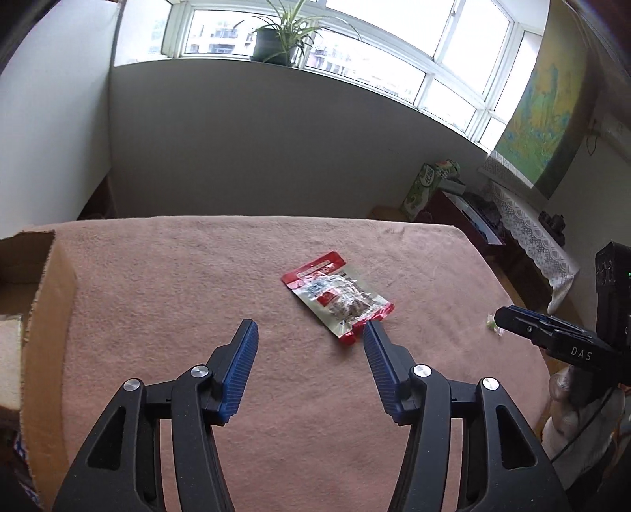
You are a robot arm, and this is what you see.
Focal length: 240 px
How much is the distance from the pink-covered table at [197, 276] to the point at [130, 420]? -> The straight-line distance between the pink-covered table at [197, 276] and the point at [130, 420] is 18.3 cm.
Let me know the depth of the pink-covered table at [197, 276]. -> The camera is separated from the pink-covered table at [197, 276] by 21.7 cm.
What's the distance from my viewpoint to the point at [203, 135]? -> Seen from the camera, the point at [203, 135] lies at a depth of 56.2 cm.
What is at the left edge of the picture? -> An open cardboard box
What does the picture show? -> A gripper's two black jaws with blue pads reach over a pink cloth-covered surface holding a shiny red and silver packet, in a room with a curved wall and wide windows.
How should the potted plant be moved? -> Hold it by the pot and keep it upright, so the leaves aren't damaged and no soil spills.
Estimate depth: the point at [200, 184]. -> The distance between the camera and the point at [200, 184] comes out to 67.4 cm.
